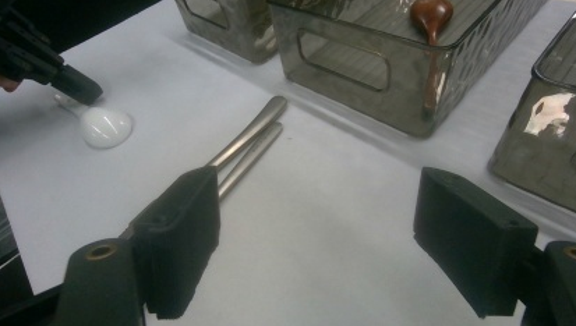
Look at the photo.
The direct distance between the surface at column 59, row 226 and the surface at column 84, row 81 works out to 0.157 metres.
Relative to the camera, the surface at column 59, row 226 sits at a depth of 0.237 metres.
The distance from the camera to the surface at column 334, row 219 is 0.198 metres.
